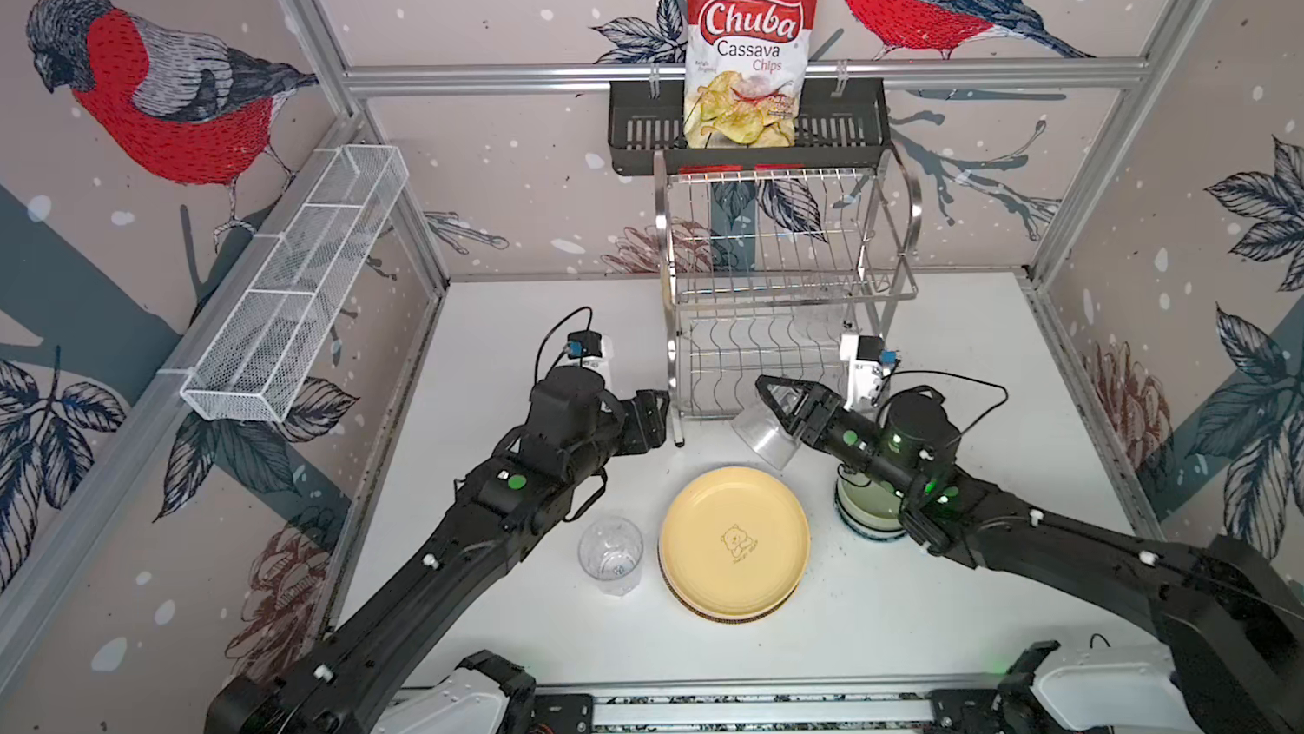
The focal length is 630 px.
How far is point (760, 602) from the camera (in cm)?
80.8
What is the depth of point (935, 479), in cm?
63.5
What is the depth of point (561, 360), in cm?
68.6
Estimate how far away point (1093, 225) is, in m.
1.13
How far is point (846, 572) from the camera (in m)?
0.87
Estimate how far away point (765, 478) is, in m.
0.89
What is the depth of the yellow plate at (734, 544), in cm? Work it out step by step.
Opposite edges: (656, 544), (811, 544)
Actual span ~ 20.8 cm
Apparent span = 811 - 656 = 155 px
Distance = focal length * actual span / apparent span = 630 * 20.8 / 155 = 84.5 cm
